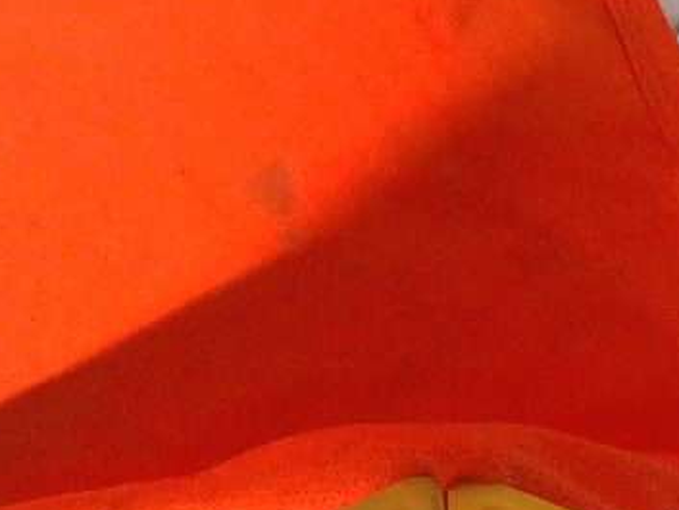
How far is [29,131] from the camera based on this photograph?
0.893 feet

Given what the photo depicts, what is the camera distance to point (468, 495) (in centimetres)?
8.4

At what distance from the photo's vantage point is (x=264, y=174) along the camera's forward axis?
0.24 meters

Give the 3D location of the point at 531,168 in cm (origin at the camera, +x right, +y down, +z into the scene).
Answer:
(5.5, -2.5, 21.1)

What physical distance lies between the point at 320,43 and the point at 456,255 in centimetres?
7.8

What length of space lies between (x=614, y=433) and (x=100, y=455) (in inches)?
6.46

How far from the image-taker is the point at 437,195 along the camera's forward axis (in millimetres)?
222

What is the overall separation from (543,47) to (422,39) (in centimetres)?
3.6

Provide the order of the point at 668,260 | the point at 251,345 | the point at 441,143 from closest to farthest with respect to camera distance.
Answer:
the point at 668,260 → the point at 441,143 → the point at 251,345

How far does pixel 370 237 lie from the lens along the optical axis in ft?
0.75

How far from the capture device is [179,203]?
9.95 inches

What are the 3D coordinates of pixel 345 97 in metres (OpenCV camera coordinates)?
(0.002, -0.049, 0.231)

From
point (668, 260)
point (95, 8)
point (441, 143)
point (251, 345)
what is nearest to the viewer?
point (668, 260)

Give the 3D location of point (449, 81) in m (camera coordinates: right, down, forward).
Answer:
(0.033, -0.051, 0.218)

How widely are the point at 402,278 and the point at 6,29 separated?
16.7cm

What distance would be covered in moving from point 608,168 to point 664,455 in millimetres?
78

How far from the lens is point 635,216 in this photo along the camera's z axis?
199 mm

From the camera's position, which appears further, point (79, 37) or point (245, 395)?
point (79, 37)

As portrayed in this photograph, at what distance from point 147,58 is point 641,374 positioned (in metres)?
0.18

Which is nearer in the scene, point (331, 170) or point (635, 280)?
point (635, 280)

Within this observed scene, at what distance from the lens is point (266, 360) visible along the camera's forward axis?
0.782ft

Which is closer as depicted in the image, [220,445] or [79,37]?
[220,445]

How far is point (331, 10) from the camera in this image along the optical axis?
0.23 m
